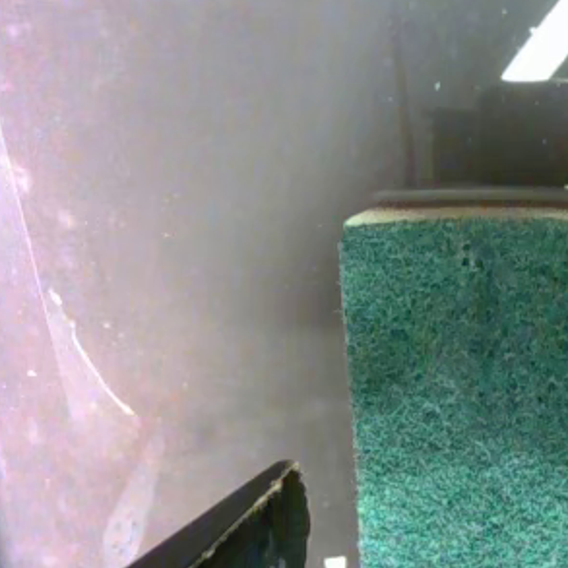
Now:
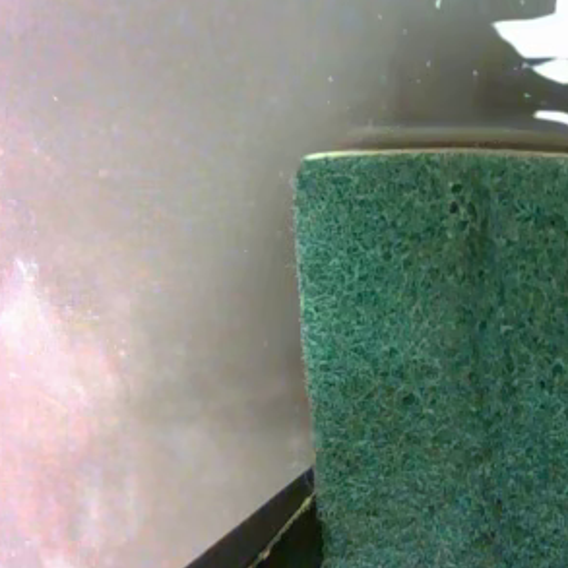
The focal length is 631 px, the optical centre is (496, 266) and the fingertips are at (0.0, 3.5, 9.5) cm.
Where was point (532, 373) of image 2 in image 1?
[531, 390]
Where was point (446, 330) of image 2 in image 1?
[461, 358]
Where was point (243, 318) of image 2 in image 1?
[285, 351]
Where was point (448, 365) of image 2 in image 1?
[463, 386]
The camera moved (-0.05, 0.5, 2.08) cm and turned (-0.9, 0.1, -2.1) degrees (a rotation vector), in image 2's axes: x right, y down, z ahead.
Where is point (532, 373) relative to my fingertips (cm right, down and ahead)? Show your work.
Match in image 1: (531, 390)
Lens distortion: small, but the shift is too small to rely on once the turn is undone
Depth by eye: about 7.7 cm
Right of the camera = (x - centre x) * depth / focal length = (532 - 496) * 7.7 / 631 = 0.4 cm
Down from the camera = (y - centre y) * depth / focal length = (373 - 266) * 7.7 / 631 = 1.3 cm
From the fingertips = (right, down, depth) - fingertips = (0.4, 1.3, 7.7) - (0.0, 3.5, 9.5) = (0.4, -2.2, -1.8) cm
Between the fingers? no
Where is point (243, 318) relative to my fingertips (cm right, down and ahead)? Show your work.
Match in image 1: (285, 351)
Lens distortion: small
Corrected for the turn = (285, 351) rotated by (0.9, -0.1, 2.1) degrees = (281, 333)
Shift in x = 281 - 243 = 38 px
Pixels from centre = 281 - 496 = -215 px
Depth = (focal length * move right - pixels from centre * move ahead) / shift = (631 * (-0.05) - (-215) * 2.08) / 38 = (-31.55 - (-447.2)) / 38 = 415.65 / 38 = 10.9 cm
Right of the camera = (x - centre x) * depth / focal length = (243 - 496) * 10.9 / 631 = -4.4 cm
Down from the camera = (y - centre y) * depth / focal length = (318 - 266) * 10.9 / 631 = 0.9 cm
From the fingertips = (right, down, depth) - fingertips = (-4.4, 0.9, 10.9) - (0.0, 3.5, 9.5) = (-4.4, -2.6, 1.4) cm
Between the fingers? no
